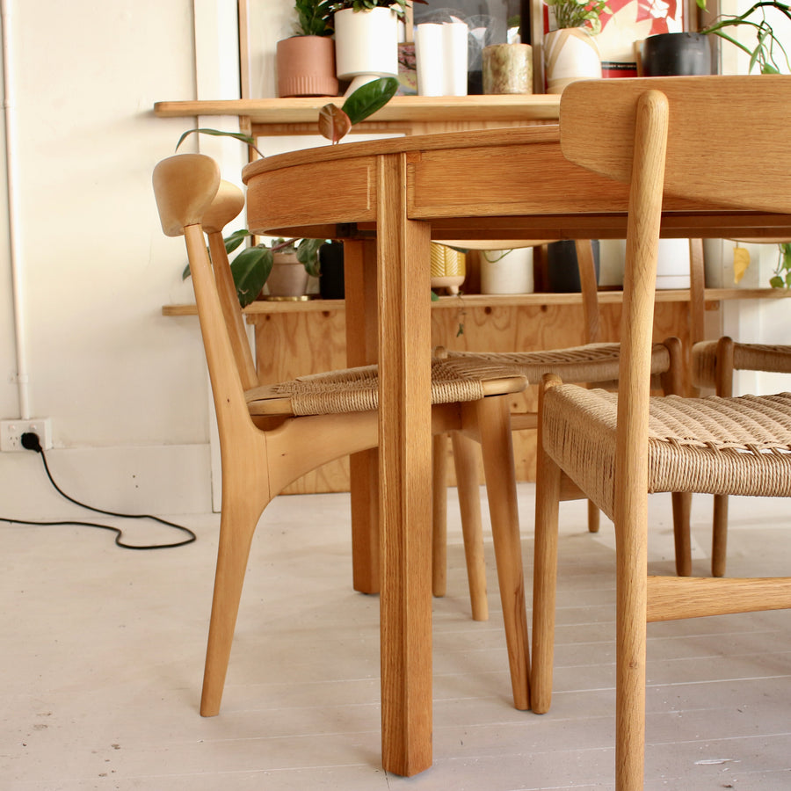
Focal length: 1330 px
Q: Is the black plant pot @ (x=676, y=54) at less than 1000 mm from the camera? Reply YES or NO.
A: NO
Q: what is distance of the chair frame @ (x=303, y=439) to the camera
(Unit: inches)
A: 66.8 in
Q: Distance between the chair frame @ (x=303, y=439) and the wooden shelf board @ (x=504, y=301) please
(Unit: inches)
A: 40.9 in
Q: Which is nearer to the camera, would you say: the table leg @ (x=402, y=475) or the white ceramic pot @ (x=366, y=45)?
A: the table leg
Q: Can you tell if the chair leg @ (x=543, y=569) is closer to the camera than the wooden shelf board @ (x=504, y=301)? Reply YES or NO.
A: YES
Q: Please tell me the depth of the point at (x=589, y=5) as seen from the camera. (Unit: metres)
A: 2.715 m
